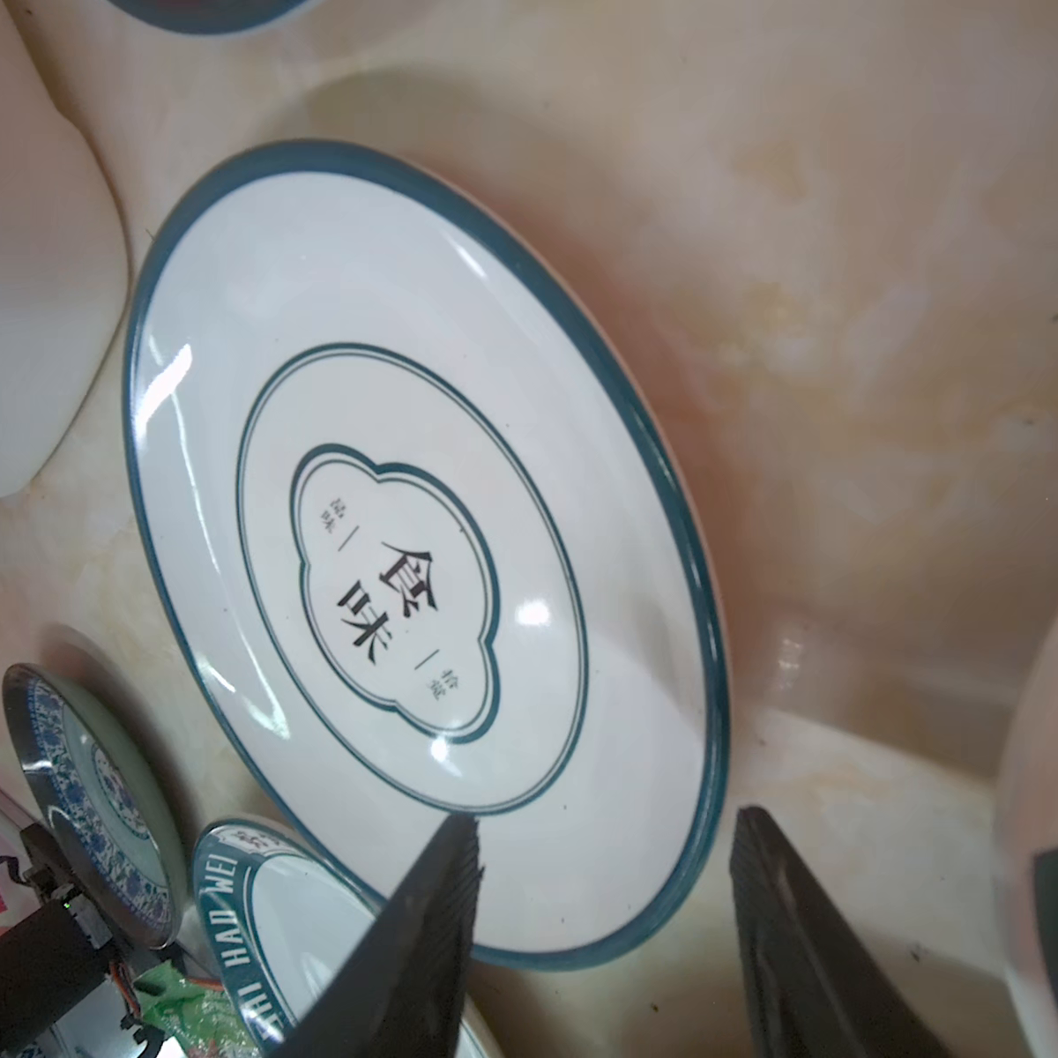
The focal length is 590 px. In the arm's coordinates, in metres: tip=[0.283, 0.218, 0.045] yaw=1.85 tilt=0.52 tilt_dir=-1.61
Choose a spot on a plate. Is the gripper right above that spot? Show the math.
Plate: at (427, 556)
Spot straight below the gripper: (663, 751)
Error right in the picture: about -0.062 m
Error up in the picture: about 0.026 m
Picture right, in the arm's axes = (cos(yaw), sin(yaw)) = (cos(1.85), sin(1.85)) = (-0.276, 0.961)
Picture up, in the arm's axes = (-sin(yaw), cos(yaw)) = (-0.961, -0.276)
Move = error right * picture right + error up * picture up = -0.062 * (-0.276, 0.961) + 0.026 * (-0.961, -0.276) = (-0.008, -0.067) m
Goal = tip + move = (0.283, 0.218) + (-0.008, -0.067) = (0.275, 0.151) m
Distance to move = sqrt((-0.008)^2 + (-0.067)^2) = 0.067 m
Lined up (within 0.02 m)? 0.067 >= 0.02, so no
